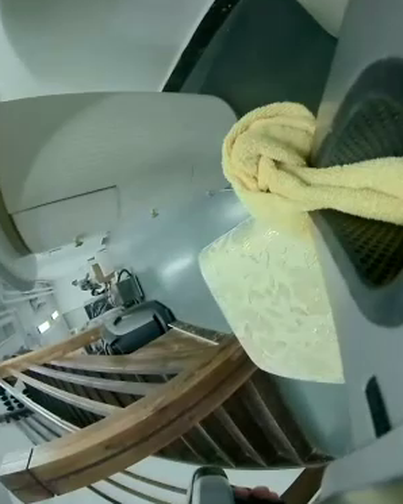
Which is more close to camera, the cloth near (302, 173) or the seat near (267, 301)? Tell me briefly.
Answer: The cloth.
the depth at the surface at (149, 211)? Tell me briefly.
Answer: It's about 0.554 metres away.
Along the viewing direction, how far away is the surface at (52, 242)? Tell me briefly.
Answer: 0.420 metres, roughly.
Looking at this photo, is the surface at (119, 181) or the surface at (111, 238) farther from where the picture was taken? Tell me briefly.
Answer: The surface at (111, 238), I'd say.
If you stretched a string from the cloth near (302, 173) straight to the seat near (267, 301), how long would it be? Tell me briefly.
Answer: About 0.199 metres.
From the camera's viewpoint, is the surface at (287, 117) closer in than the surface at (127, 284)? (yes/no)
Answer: Yes.
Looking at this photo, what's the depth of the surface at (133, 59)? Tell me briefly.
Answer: Its depth is about 0.487 metres.
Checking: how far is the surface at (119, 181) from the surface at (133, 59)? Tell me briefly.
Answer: Around 0.519 metres.
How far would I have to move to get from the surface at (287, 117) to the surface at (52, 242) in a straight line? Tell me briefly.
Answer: Roughly 0.519 metres in a straight line.
